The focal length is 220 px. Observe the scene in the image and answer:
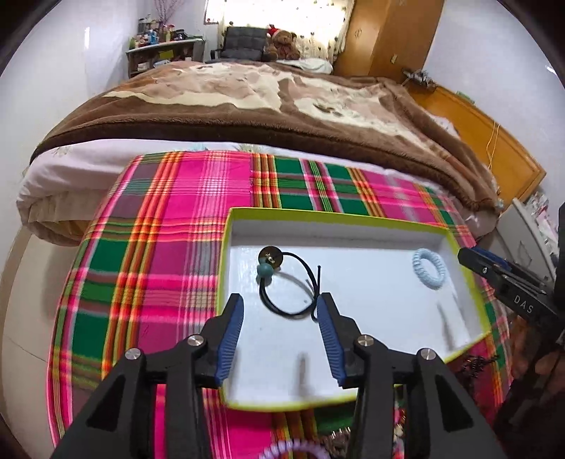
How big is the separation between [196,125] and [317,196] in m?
0.288

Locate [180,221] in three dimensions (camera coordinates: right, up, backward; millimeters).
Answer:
(-98, 21, -198)

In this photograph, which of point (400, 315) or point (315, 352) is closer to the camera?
point (315, 352)

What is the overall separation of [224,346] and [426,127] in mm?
1306

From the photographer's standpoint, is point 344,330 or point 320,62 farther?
point 320,62

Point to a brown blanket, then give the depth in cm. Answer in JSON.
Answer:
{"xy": [247, 105], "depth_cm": 54.4}

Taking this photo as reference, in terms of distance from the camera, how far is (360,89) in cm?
116.7

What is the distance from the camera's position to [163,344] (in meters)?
0.130

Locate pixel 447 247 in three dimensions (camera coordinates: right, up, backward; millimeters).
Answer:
(226, -6, -228)

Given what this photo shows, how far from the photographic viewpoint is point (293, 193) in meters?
0.251

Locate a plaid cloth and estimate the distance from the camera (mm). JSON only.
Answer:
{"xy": [169, 254], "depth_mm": 176}

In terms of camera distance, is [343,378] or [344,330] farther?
[344,330]

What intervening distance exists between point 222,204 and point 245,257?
0.070 metres

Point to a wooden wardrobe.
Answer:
[388,35]

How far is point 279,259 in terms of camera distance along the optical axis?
18.0 centimetres

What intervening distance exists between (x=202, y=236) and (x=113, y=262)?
92mm

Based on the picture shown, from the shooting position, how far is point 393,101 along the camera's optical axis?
1070mm

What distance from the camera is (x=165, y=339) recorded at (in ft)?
0.435

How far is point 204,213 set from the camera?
0.692 feet

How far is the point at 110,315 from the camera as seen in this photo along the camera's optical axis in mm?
129
